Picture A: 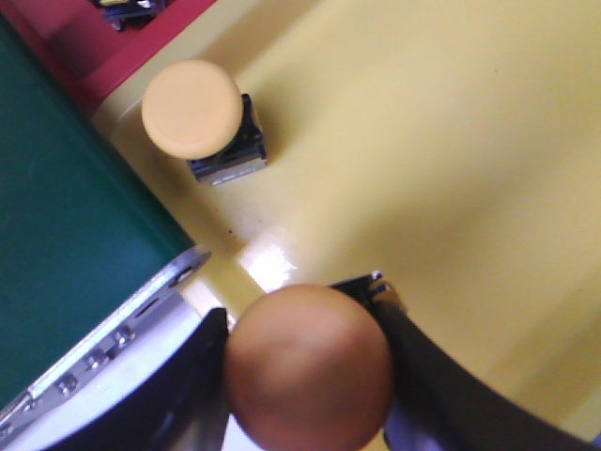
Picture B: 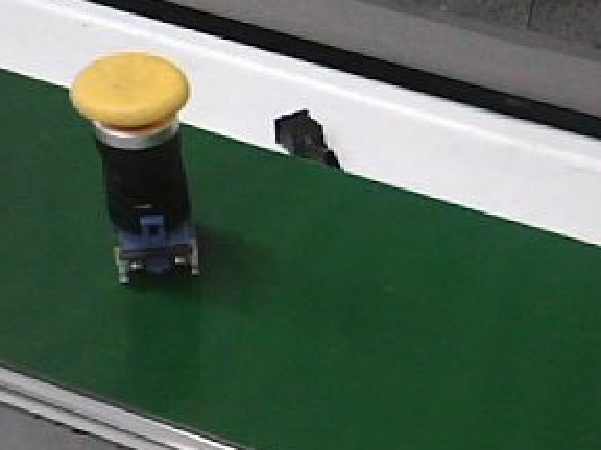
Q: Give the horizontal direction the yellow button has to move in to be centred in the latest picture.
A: right
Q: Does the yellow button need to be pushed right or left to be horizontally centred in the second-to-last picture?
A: right
